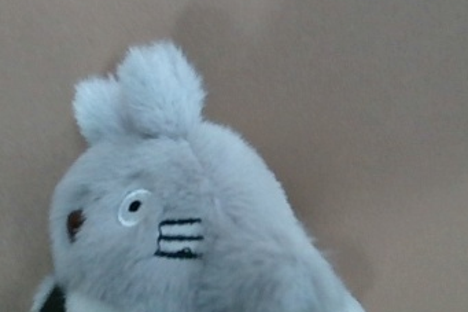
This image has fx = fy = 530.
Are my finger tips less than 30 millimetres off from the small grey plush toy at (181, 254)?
No.
